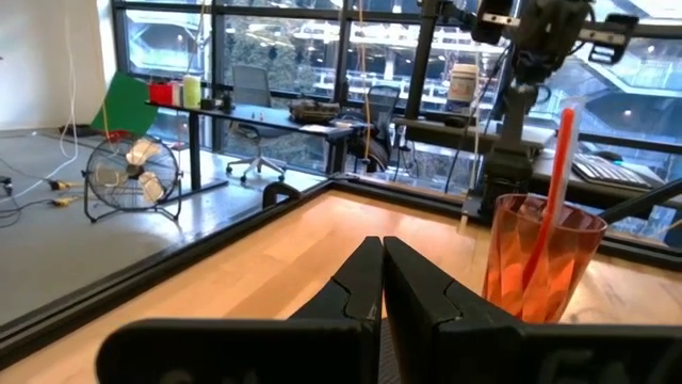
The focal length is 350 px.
Need the closer of the pink utensil at (558, 170) and pixel (92, 277) to the camera.
Answer: the pink utensil at (558, 170)
Can you estimate how far the pink utensil at (558, 170) is from the red faceted cup at (538, 256) (metres)?
Answer: 0.08 meters
Is the red faceted cup at (538, 256) nearer the camera than pixel (32, 194) is?
Answer: yes
What's the distance from my viewpoint to pixel (305, 174) (metres)?
Answer: 3.62 meters
Does the camera see pixel (402, 118) at a greater distance than pixel (124, 108)?
Answer: no
Let me check the distance from pixel (305, 174) to pixel (92, 277). Answer in metres.
Answer: 2.13 meters
is pixel (295, 118) more distant from the lens than pixel (556, 40)
Answer: yes
